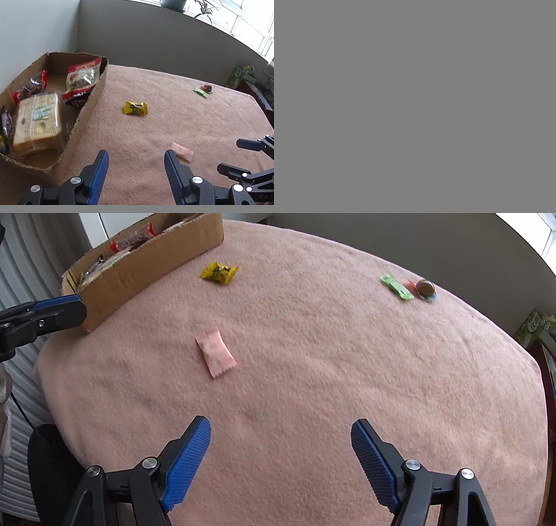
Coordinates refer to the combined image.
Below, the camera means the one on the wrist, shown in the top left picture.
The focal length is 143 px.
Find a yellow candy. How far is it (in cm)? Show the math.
Pixel: (135, 108)
Opposite edges: (123, 108), (147, 108)
Apparent size = 147 - 123 = 24 px
Physical size ≈ 4.8 cm
Depth = focal length × physical size / apparent size = 143 × 4.8 / 24 = 28.6 cm
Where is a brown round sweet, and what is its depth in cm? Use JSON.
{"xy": [207, 88], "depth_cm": 39.5}
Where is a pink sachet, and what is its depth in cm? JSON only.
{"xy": [182, 154], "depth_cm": 22.3}
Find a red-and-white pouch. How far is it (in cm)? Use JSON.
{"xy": [81, 79], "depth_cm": 23.0}
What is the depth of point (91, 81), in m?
0.232
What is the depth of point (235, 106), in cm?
38.6
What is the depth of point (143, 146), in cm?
22.6
